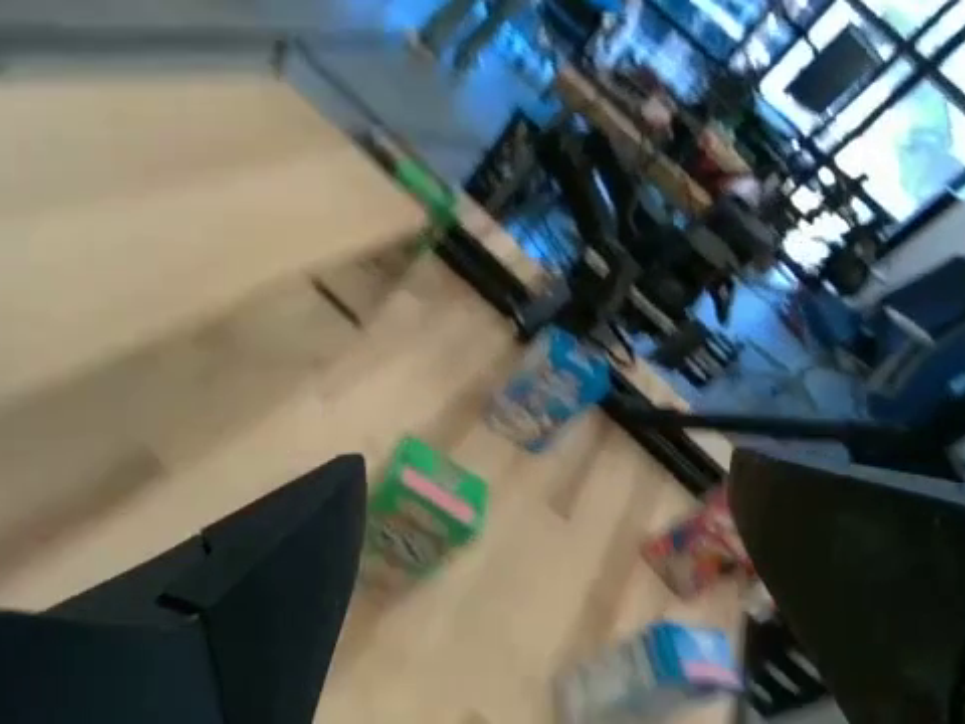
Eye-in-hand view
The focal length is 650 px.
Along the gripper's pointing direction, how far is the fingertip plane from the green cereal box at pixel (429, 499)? roughly 10.1in
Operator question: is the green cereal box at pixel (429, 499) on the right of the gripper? nope
